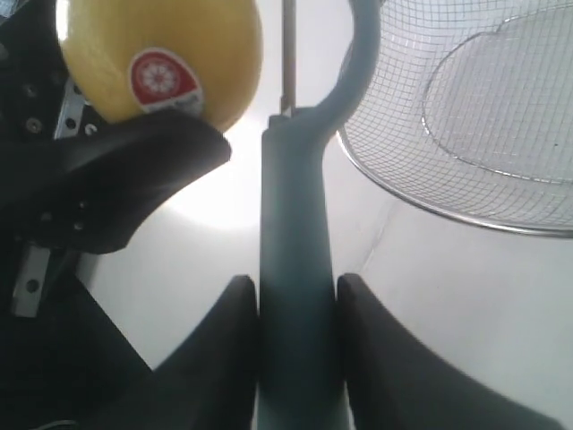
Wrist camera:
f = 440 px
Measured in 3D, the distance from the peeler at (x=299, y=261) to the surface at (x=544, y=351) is 0.243 m.
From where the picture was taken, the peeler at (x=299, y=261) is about 0.103 m away.
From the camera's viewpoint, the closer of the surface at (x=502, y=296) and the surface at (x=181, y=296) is the surface at (x=502, y=296).
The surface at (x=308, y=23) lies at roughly 0.537 m from the camera.
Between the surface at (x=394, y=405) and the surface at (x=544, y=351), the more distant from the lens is the surface at (x=544, y=351).
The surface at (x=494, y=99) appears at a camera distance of 0.334 m.
